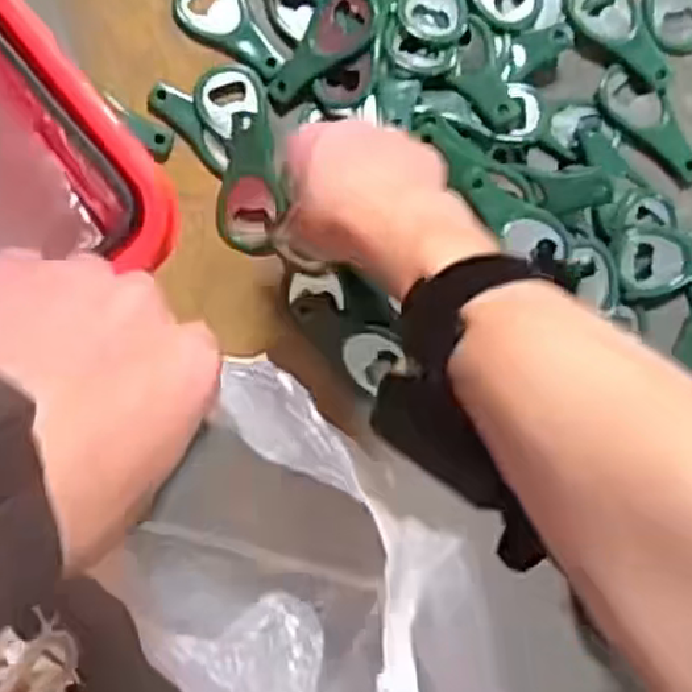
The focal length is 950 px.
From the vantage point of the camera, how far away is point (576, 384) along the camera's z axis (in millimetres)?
314

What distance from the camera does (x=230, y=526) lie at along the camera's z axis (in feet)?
2.152

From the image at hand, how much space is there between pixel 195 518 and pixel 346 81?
12.20 inches

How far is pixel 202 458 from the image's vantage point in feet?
2.154

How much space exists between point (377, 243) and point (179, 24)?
31.6 centimetres

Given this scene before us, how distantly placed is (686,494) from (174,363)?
14.8cm

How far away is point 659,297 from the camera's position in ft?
2.205

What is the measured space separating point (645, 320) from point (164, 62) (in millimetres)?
378

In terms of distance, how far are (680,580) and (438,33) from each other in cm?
43.6

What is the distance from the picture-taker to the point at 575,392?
0.313 metres

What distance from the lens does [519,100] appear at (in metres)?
0.611

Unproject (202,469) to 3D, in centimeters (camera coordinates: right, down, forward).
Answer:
(-9.8, 8.2, 65.6)

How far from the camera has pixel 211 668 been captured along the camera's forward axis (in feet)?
1.305

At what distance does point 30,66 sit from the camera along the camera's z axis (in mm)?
382

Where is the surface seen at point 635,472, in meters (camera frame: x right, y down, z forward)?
(0.083, 0.035, 0.290)

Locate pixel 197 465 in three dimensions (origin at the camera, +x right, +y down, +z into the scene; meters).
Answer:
(-0.102, 0.080, 0.656)

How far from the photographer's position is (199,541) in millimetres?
652

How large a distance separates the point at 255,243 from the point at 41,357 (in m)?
0.401
